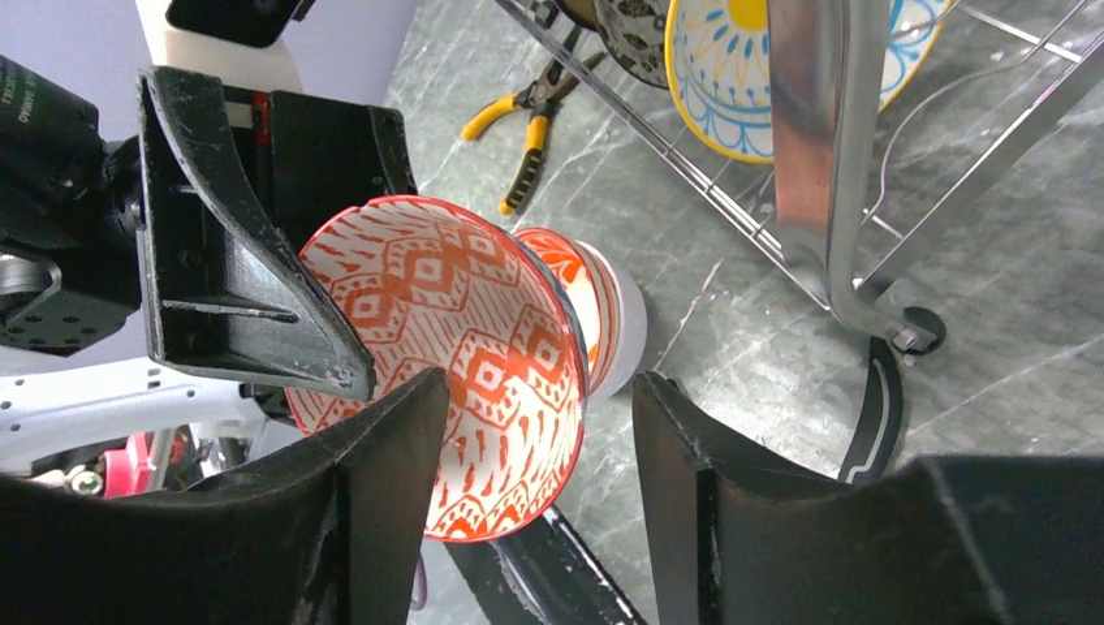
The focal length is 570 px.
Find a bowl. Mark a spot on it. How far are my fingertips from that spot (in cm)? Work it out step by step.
Where the fingertips would meet: pixel (540, 381), depth: about 14.9 cm
Bowl: pixel (453, 305), depth: about 18.2 cm
Ahead = object depth - fingertip depth = 18.2 - 14.9 = 3.3 cm
Right of the fingertips: about -2.9 cm
Down from the fingertips: about -2.0 cm
Total distance = sqrt(ahead^2 + right^2 + down^2) = sqrt(3.3^2 + (-2.9)^2 + (-2.0)^2) = 4.8 cm
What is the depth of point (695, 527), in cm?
8.1
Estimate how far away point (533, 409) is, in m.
0.179
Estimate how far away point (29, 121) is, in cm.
20.9
